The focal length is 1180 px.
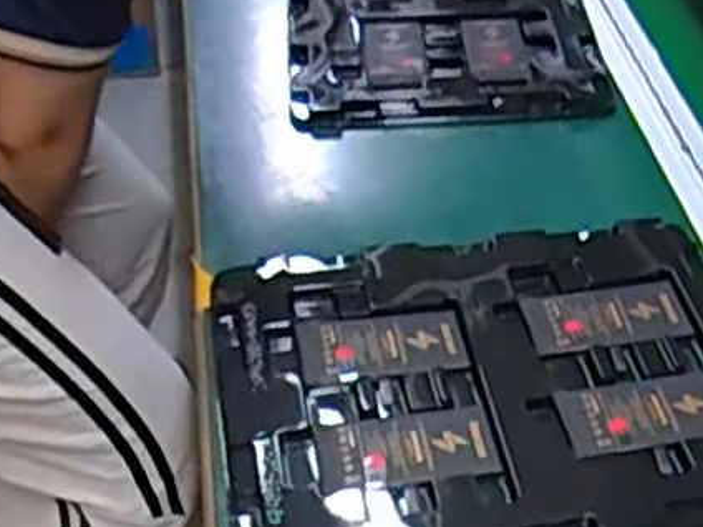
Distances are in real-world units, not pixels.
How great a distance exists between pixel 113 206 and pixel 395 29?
1.332 ft

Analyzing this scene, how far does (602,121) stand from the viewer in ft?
2.630

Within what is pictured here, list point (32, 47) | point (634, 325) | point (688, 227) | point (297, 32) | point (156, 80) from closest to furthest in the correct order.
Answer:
point (634, 325) < point (688, 227) < point (32, 47) < point (297, 32) < point (156, 80)

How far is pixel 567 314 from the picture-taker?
24.90 inches

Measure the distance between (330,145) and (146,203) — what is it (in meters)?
0.422

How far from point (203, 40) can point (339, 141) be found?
144mm

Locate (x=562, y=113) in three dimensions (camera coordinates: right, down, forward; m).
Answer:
(0.144, -0.102, 0.804)

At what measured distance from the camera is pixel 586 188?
779mm

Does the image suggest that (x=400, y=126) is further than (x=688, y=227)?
Yes

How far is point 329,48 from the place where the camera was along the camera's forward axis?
2.814 ft

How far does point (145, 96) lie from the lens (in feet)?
7.131

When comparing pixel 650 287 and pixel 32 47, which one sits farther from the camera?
pixel 32 47

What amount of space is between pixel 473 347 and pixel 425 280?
5.2 centimetres

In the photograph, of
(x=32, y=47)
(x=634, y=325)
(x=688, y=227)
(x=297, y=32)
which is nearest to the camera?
(x=634, y=325)

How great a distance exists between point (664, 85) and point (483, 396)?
0.384 metres

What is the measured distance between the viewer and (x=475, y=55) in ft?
2.792

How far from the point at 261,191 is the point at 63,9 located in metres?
0.332

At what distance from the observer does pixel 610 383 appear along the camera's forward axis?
59.4 centimetres

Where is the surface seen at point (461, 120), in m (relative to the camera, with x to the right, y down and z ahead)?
(0.076, -0.097, 0.810)

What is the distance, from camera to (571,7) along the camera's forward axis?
88.9cm

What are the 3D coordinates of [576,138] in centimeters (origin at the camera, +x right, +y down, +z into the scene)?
(15.2, -8.5, 79.6)

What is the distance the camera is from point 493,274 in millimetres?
657

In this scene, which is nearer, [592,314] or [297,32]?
[592,314]
